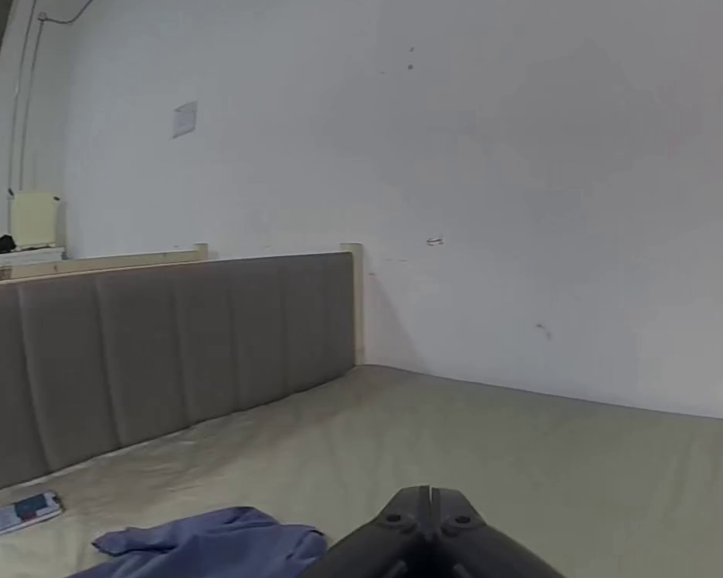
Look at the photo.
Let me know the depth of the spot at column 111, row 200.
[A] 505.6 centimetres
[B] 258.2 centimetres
B

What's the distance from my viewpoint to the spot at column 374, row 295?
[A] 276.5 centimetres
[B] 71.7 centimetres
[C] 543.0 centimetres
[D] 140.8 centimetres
D

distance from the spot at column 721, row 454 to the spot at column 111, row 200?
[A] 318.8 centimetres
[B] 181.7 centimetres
A

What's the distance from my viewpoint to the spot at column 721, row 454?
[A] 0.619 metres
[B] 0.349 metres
A

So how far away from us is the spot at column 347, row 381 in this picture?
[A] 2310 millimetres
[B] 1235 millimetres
B

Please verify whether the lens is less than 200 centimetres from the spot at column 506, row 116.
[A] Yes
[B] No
A

